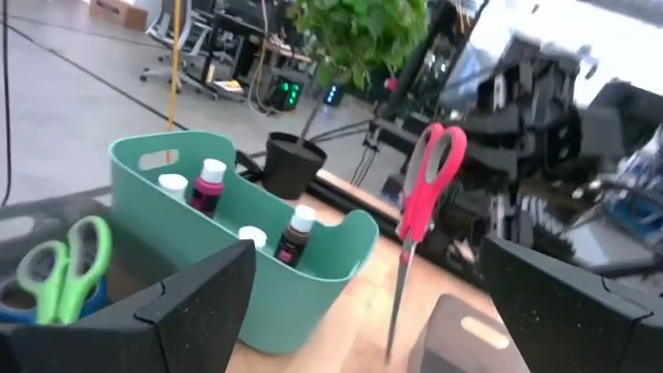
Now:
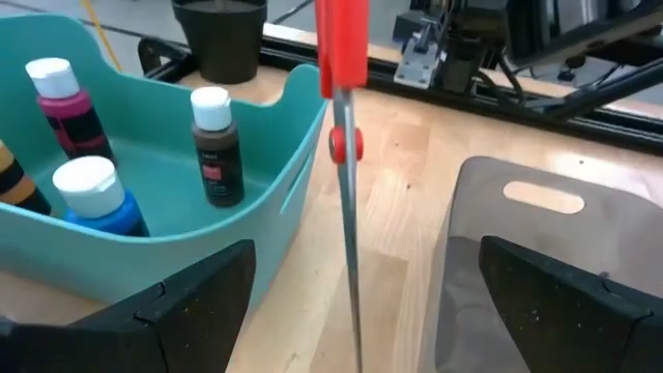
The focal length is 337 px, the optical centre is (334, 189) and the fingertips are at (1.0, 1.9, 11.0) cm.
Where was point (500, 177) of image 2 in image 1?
[461, 311]
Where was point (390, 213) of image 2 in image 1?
[383, 321]
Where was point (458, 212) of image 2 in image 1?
[432, 328]
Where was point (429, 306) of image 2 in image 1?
out of view
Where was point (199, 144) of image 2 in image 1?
[287, 236]
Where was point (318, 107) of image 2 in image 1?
[371, 240]
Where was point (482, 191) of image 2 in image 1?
[449, 318]
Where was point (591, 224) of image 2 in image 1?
[512, 359]
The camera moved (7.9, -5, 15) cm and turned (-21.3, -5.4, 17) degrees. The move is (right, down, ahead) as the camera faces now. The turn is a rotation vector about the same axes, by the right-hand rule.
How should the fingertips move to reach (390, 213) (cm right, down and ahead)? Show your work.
Same point in image 1: (383, 321)
Lens distortion: small
With the camera's turn undone = (383, 321) rotated by (21.3, 5.4, -17) degrees = (429, 169)
Shift in y = 169 - 213 = -44 px
Pixels from centre = 169 - 189 = -20 px
Depth = (focal length × move down - pixels from centre × move ahead) / shift = (337 × (-5) - (-20) × 15) / (-44) = (-1685 - (-300)) / (-44) = -1385 / (-44) = 31.5 cm
Right of the camera = (x - centre x) × depth / focal length = (390 - 334) × 31.5 / 337 = 5.2 cm
Down from the camera = (y - centre y) × depth / focal length = (213 - 189) × 31.5 / 337 = 2.2 cm
Offset = (right, down, depth) - fingertips = (5.2, 2.2, 31.5) - (1.0, 1.9, 11.0) = (4.2, 0.3, 20.5) cm
Between the fingers? no
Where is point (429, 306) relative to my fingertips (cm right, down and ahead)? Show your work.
Same point in image 1: out of view, so can't triangulate
Depth by eye ≈ 24.0 cm
Right of the camera = (x - centre x) × depth / focal length = (429 - 334) × 24.0 / 337 = 6.8 cm
Down from the camera = (y - centre y) × depth / focal length = (306 - 189) × 24.0 / 337 = 8.3 cm
Offset = (right, down, depth) - fingertips = (6.8, 8.3, 24.0) - (1.0, 1.9, 11.0) = (5.8, 6.4, 13.0) cm
Between the fingers? no
